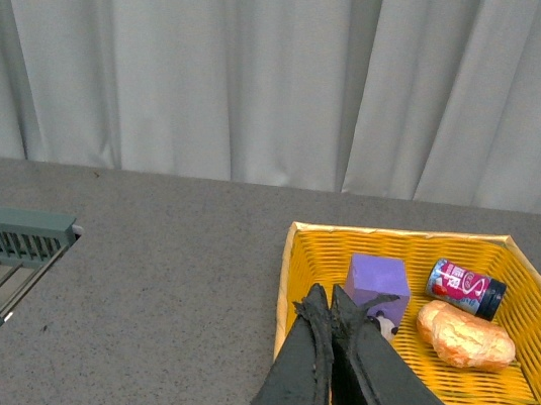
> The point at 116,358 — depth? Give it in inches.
15.9
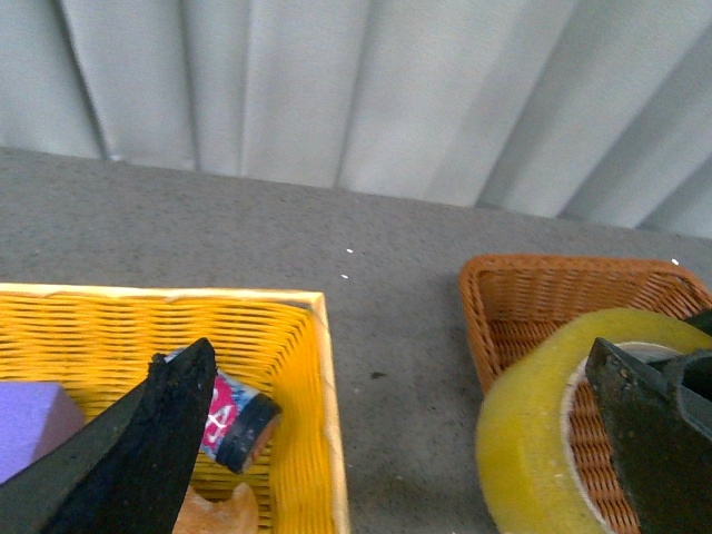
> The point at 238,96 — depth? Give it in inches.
15.6
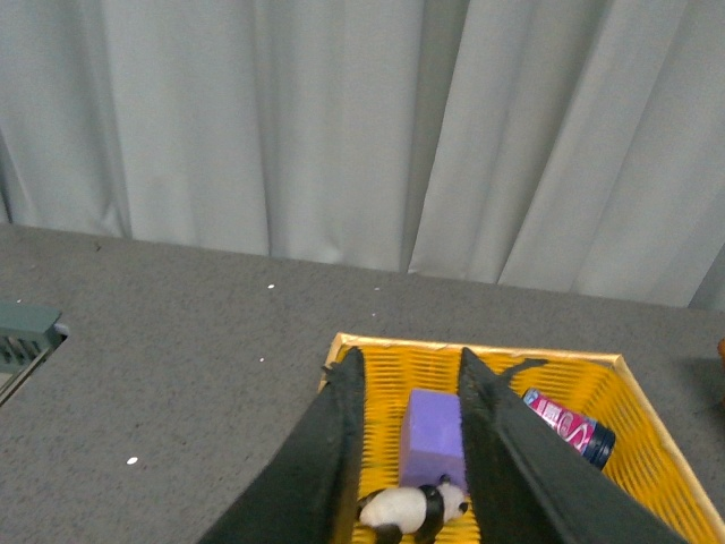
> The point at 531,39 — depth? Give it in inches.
17.9
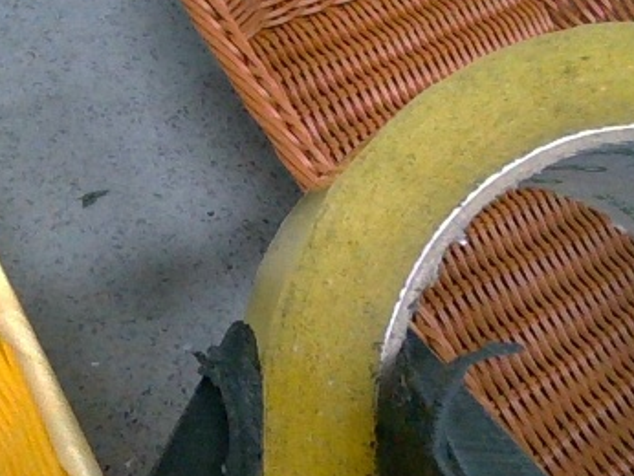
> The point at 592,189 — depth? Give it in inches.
5.6
